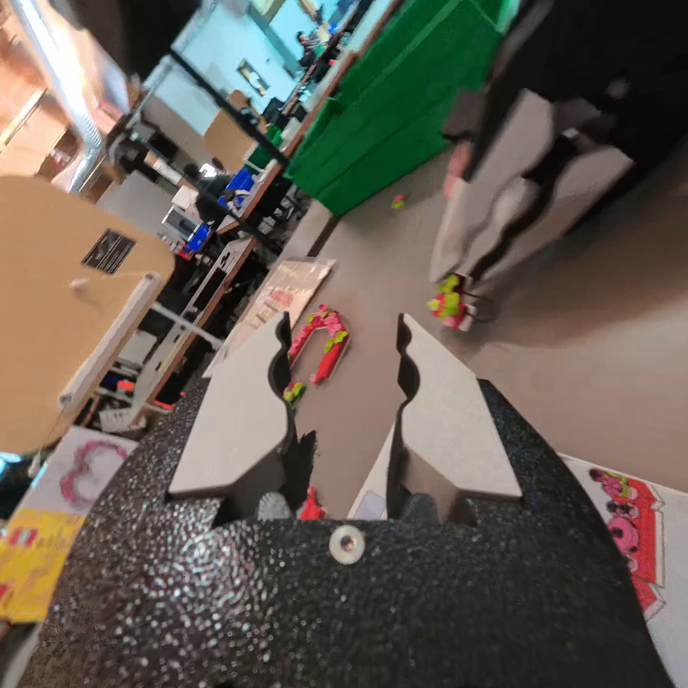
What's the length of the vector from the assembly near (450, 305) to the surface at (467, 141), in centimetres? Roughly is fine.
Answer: 9
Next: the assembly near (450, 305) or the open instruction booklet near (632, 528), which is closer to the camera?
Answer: open instruction booklet
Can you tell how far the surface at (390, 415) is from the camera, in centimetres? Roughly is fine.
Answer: 21
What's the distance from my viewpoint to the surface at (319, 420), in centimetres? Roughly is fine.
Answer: 26
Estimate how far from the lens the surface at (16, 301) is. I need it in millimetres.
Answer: 366
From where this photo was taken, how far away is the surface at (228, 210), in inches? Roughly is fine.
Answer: 57
